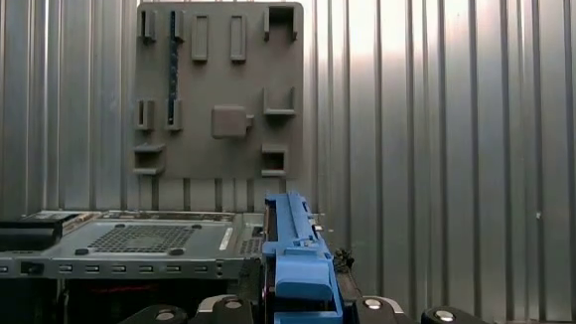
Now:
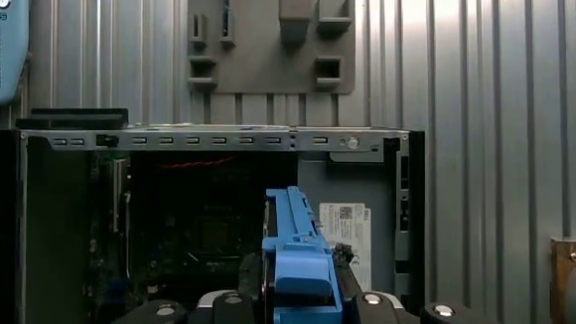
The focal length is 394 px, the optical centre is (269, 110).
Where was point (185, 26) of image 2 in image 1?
[133, 106]
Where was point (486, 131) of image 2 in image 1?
[432, 215]
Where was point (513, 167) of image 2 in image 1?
[459, 250]
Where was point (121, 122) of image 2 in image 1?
[53, 238]
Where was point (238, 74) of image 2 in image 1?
[186, 157]
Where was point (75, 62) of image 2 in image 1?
[22, 142]
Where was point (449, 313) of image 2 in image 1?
on the gripper
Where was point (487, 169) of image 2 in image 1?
[433, 252]
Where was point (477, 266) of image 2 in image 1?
out of view
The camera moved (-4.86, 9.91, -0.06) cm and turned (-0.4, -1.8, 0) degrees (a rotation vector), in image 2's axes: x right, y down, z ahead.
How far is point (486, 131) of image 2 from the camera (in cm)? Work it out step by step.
Match in image 1: (432, 215)
Lens distortion: small
Corrected for the turn = (432, 215) rotated by (0.4, 1.8, 0) degrees = (446, 213)
Disparity in y = 213 - 131 = 82 px
Pixels from centre = 213 - 110 = 103 px
Depth = (focal length * move down - pixels from centre * move ahead) / disparity = (394 * 9.91 - 103 * (-0.06)) / 82 = (3904.54 - (-6.18)) / 82 = 3910.72 / 82 = 47.7 cm
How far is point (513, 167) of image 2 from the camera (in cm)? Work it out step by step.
Match in image 1: (459, 250)
Lens distortion: small
Corrected for the turn = (459, 250) rotated by (0.4, 1.8, 0) degrees = (474, 249)
Disparity in y = 249 - 167 = 82 px
Pixels from centre = 249 - 110 = 139 px
Depth = (focal length * move down - pixels from centre * move ahead) / disparity = (394 * 9.91 - 139 * (-0.06)) / 82 = (3904.54 - (-8.34)) / 82 = 3912.88 / 82 = 47.7 cm
